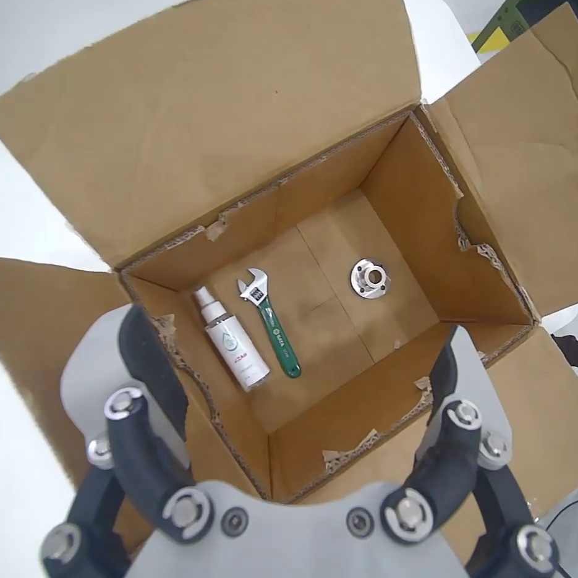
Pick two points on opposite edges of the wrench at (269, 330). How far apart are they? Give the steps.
Actual size ≈ 13.2 cm
Edges: (251, 280), (286, 374)
Apparent size = sqrt((286 - 251)^2 + (374 - 280)^2) = 100 px
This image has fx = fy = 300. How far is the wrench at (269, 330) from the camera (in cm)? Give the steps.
Distance = focal length * actual size / apparent size = 300 * 13.2 / 100 = 39.6 cm
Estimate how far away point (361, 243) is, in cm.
42.0
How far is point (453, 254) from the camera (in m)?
0.327
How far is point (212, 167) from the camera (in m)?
0.216
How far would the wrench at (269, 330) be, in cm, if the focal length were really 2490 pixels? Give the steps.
Distance = focal length * actual size / apparent size = 2490 * 13.2 / 100 = 328.7 cm
